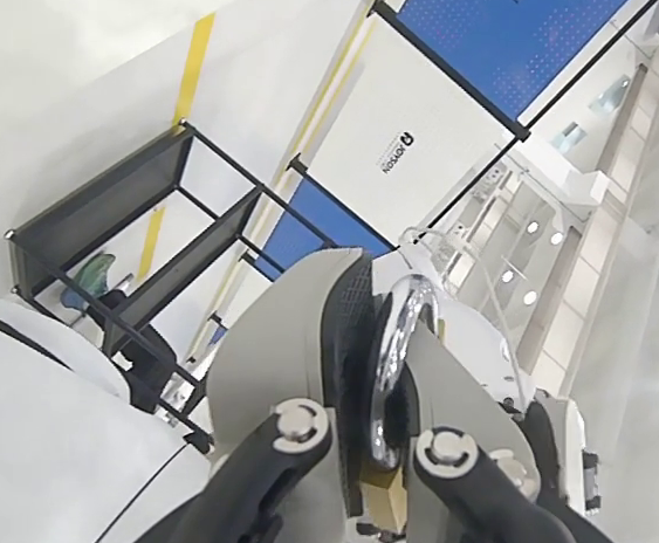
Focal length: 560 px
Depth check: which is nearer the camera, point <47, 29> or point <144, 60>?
Point <47, 29>.

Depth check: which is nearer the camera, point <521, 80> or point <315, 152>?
Point <521, 80>.

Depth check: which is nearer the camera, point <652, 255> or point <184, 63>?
Point <184, 63>.

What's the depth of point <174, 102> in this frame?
7.0 feet.

